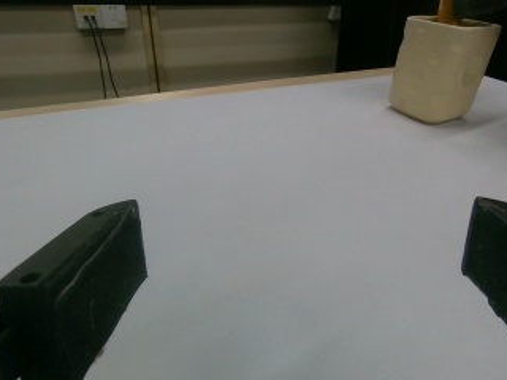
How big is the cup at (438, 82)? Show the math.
Actual span ≈ 10.5 cm
Opposite edges: (428, 123), (453, 25)
Span in pixels = √((453 − 428)² + (123 − 25)²) = 101 px
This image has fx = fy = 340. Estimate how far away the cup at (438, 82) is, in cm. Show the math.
Depth = focal length × actual span ÷ span in pixels = 340 × 10.5 ÷ 101 = 35.3 cm
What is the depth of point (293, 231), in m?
0.235
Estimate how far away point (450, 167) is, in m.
0.323
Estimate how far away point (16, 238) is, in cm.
21.5
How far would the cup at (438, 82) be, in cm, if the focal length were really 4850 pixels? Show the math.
Depth = focal length × actual span ÷ span in pixels = 4850 × 10.5 ÷ 101 = 504.2 cm
